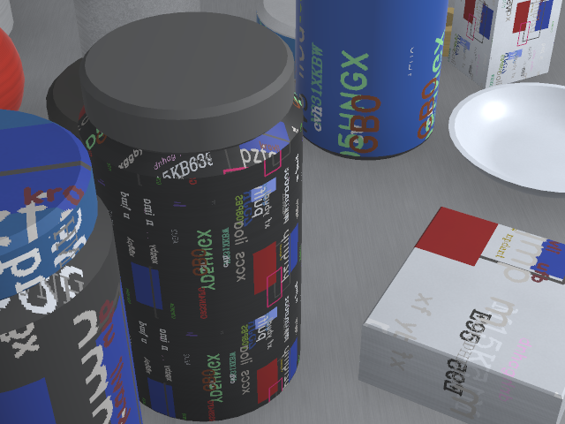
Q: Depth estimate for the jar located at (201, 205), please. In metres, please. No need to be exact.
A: 0.27 m
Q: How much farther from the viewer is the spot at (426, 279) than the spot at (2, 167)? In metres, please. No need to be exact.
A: 0.15 m
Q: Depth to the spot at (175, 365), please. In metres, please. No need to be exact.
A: 0.31 m
